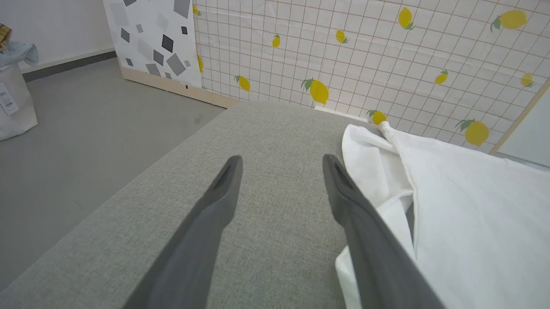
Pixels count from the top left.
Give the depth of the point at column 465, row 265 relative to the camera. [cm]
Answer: 16.4 cm
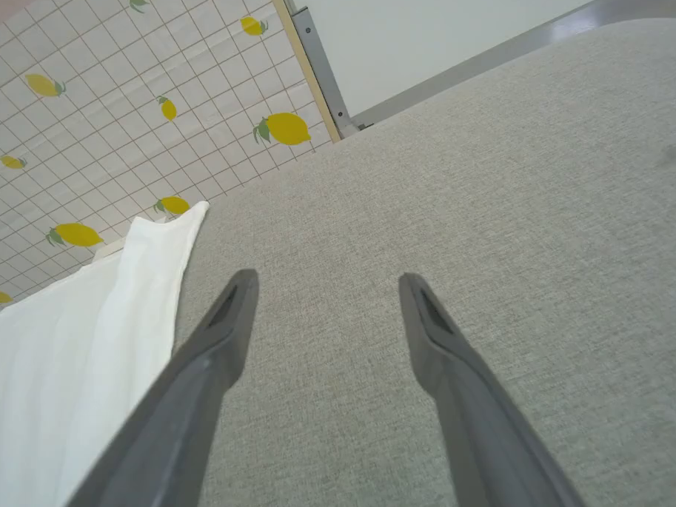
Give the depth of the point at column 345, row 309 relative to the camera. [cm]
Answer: 19.9 cm
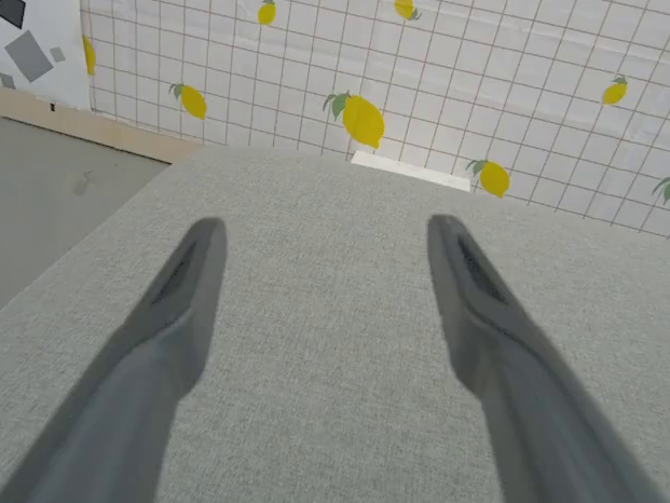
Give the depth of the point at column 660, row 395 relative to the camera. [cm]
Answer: 29.5 cm
